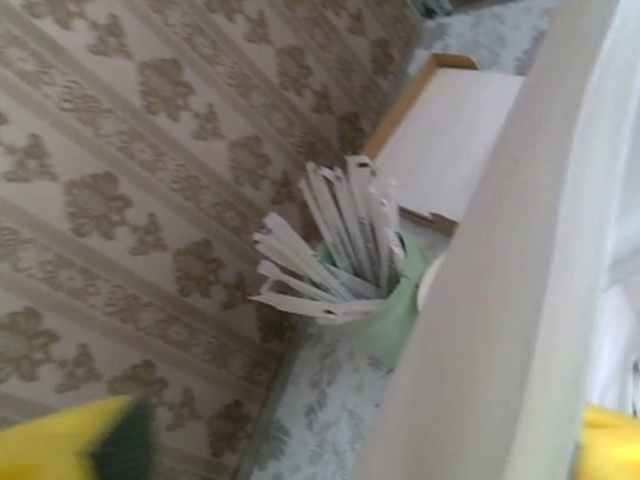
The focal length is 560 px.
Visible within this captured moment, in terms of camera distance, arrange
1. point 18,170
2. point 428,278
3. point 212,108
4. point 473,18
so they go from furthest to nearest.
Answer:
point 473,18 > point 212,108 > point 18,170 > point 428,278

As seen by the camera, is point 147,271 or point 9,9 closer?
point 9,9

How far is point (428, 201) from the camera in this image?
2.082 feet

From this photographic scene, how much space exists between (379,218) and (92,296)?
28.3 cm

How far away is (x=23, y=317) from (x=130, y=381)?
12.9 centimetres

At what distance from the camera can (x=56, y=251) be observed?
1.659ft

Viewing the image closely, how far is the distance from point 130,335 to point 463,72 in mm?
505

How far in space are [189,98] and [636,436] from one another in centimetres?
58.2

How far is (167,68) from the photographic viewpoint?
0.575 meters

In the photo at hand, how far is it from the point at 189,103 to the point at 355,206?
233mm

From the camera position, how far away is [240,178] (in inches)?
25.82

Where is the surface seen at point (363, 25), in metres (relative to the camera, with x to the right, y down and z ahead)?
(0.065, -0.316, 0.811)

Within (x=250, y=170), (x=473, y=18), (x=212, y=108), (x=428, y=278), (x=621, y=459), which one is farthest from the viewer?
(x=473, y=18)

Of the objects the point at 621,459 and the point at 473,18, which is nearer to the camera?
the point at 621,459

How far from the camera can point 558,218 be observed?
70mm

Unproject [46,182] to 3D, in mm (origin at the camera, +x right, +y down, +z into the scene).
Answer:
(-243, -51, 494)

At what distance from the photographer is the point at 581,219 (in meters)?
0.070

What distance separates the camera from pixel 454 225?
0.601 meters

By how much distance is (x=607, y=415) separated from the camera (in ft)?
0.268

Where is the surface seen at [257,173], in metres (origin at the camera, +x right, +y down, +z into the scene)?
(-0.076, -0.081, 0.677)

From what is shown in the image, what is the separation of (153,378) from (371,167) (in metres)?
0.327

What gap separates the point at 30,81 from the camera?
477 mm

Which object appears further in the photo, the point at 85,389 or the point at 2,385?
the point at 85,389
